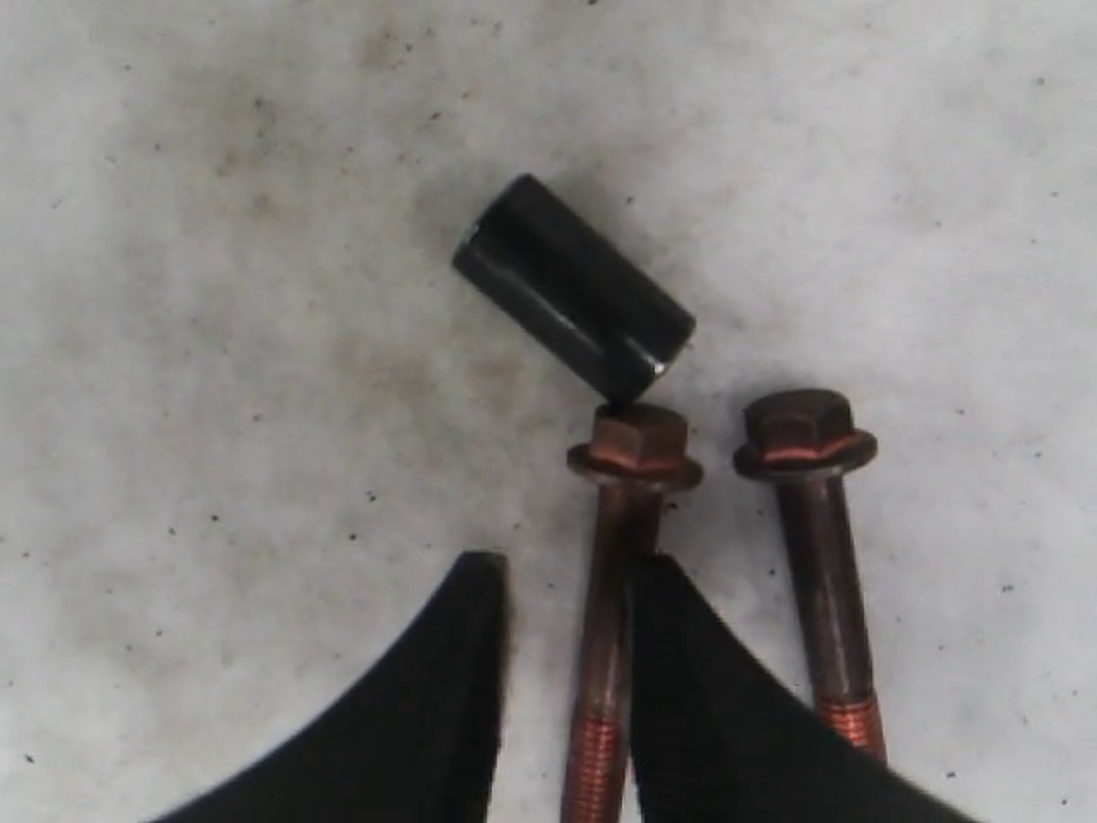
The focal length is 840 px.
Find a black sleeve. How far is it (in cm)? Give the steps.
Pixel: (573, 309)
Endpoints: (482, 213), (665, 371)
Size in pixels = √((665 − 482)² + (371 − 213)²) = 242 px
True size ≈ 3.5 cm
Depth = focal length × true size ÷ size in pixels = 840 × 3.5 ÷ 242 = 12.1 cm
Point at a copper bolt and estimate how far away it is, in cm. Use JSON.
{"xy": [635, 448], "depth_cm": 12.2}
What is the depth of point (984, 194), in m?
0.132
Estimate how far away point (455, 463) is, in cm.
13.8
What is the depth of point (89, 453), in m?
0.139
